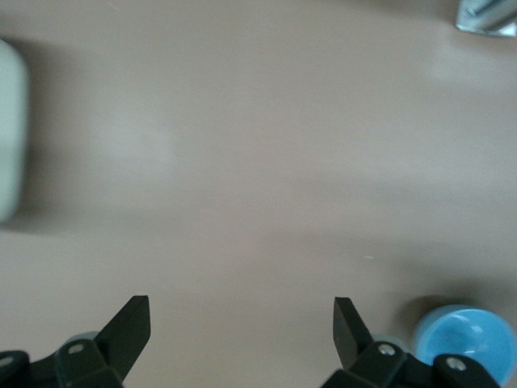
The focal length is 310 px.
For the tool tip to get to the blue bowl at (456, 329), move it 29.2 cm to the right, 15.2 cm down and 27.0 cm forward.
